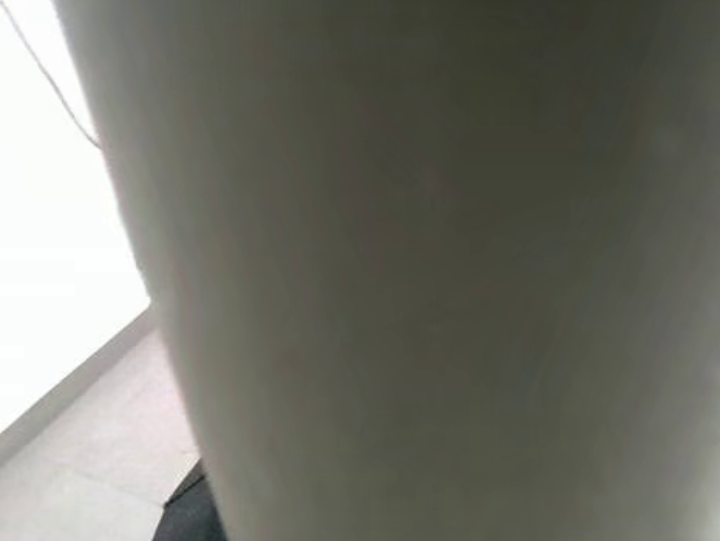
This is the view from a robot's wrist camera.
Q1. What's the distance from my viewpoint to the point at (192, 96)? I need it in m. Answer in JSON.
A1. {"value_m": 0.052}

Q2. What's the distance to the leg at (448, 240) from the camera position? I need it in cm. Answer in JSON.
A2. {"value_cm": 5.0}

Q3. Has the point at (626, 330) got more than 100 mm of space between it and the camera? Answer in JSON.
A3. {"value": false}

